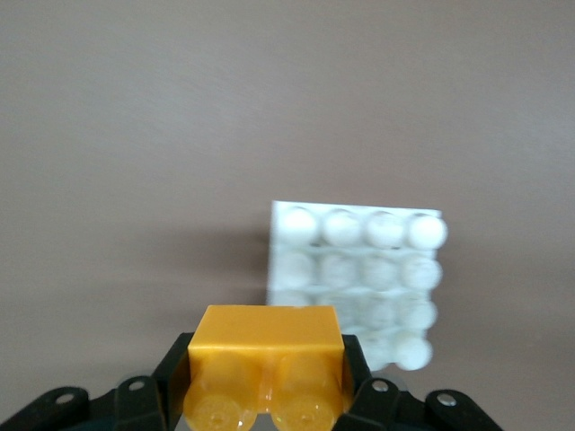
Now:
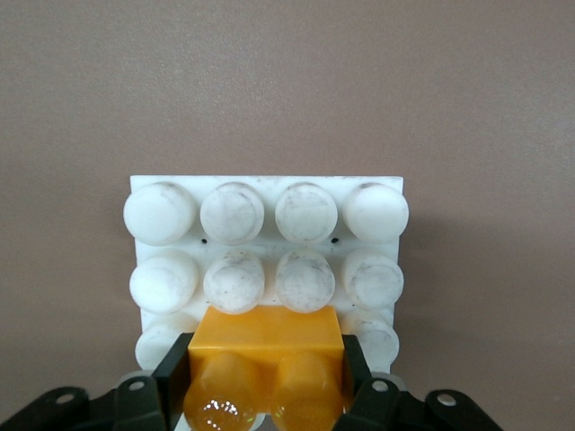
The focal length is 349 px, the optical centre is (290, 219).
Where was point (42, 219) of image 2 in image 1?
[197, 248]
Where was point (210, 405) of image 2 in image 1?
moved
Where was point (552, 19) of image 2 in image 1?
[503, 108]
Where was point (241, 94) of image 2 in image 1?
[322, 162]
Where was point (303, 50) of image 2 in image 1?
[359, 134]
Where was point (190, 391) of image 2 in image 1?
on the gripper
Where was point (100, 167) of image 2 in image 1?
[235, 212]
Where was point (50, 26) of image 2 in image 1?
[207, 128]
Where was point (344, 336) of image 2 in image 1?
on the gripper
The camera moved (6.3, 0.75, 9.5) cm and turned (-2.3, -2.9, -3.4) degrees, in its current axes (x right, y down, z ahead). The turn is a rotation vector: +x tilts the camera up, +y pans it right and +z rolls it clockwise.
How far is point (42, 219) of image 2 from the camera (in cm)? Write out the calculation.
Same point in image 1: (197, 248)
Lens distortion: small
Corrected for the turn = (197, 248) rotated by (2.3, 2.9, 3.4) degrees = (215, 229)
Shift in x = 215 - 42 = 173 px
Pixels from centre = 215 - 290 = -75 px
Depth = (focal length * move right - pixels from centre * move ahead) / shift = (349 * 6.3 - (-75) * 9.5) / 173 = (2198.7 - (-712.5)) / 173 = 2911.2 / 173 = 16.8 cm
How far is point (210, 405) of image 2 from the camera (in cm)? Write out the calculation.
Same point in image 1: it moved, so can't triangulate
Depth ~ 11.3 cm
